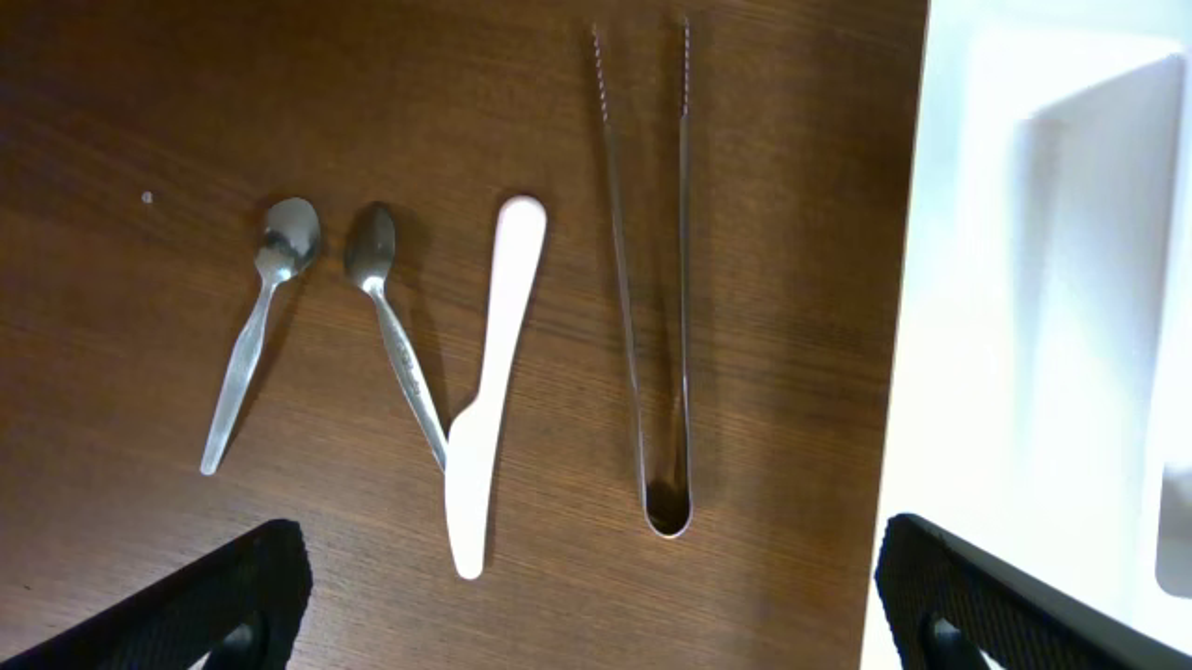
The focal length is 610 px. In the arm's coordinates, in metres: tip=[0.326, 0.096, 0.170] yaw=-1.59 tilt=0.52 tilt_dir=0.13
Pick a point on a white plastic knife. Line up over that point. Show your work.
White plastic knife: pixel (474, 434)
Spot straight below the gripper: (629, 434)
Offset right in the picture ~ -0.071 m
Offset up in the picture ~ -0.001 m
Picture right, in the arm's axes = (cos(yaw), sin(yaw)) = (cos(-1.59), sin(-1.59)) = (-0.019, -1.000)
Picture up, in the arm's axes = (-sin(yaw), cos(yaw)) = (1.000, -0.019)
Move = offset right * picture right + offset up * picture up = -0.071 * (-0.019, -1.000) + (-0.001) * (1.000, -0.019) = (0.000, 0.071) m
Target = tip + move = (0.326, 0.096) + (0.000, 0.071) = (0.326, 0.167) m
Distance to move = sqrt(0.000**2 + 0.071**2) = 0.071 m
Lined up already (within 0.02 m)? 0.071 >= 0.02, so no
